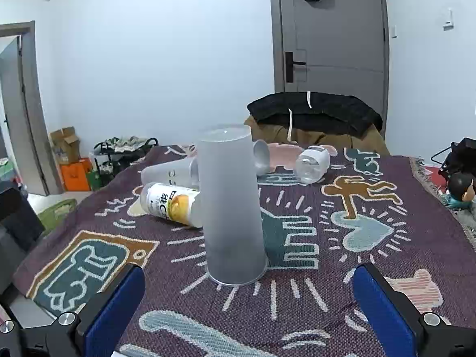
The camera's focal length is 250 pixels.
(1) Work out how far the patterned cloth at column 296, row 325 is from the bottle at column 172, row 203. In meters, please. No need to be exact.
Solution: Approximately 0.27m.
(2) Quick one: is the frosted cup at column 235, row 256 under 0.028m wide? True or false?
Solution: False.
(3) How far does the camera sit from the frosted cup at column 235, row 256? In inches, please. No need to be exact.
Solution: Maybe 11in.
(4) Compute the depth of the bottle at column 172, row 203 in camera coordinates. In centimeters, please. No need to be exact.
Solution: The depth is 40cm.
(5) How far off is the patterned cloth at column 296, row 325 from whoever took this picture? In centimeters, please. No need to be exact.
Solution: Roughly 24cm.
